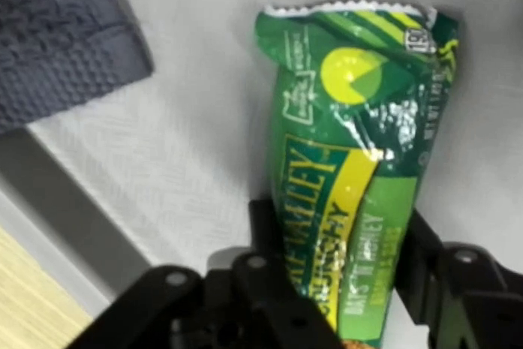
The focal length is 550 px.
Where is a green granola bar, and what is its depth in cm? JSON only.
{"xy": [367, 113], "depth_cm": 13.1}
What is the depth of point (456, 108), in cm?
15.5
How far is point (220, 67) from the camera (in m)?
0.154
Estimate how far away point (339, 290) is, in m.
0.151
